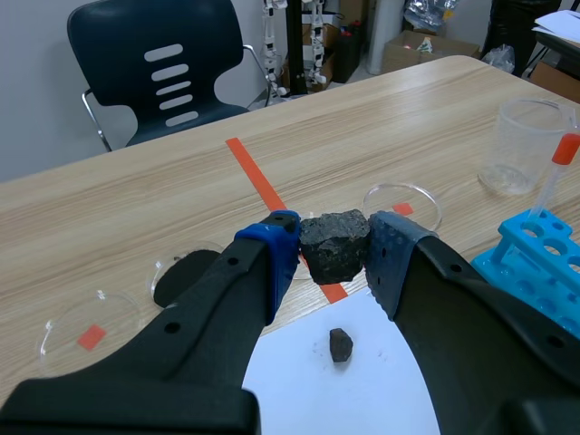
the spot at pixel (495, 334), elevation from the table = 23 centimeters
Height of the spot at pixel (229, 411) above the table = 25 centimeters
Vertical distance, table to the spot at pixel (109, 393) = 25 centimeters
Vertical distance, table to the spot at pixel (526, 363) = 23 centimeters
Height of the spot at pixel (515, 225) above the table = 7 centimeters
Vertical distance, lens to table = 30 centimeters
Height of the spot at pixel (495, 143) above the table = 6 centimeters
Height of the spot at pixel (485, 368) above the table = 22 centimeters
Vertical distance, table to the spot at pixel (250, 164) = 0 centimeters
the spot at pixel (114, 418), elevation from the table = 25 centimeters
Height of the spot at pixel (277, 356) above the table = 0 centimeters
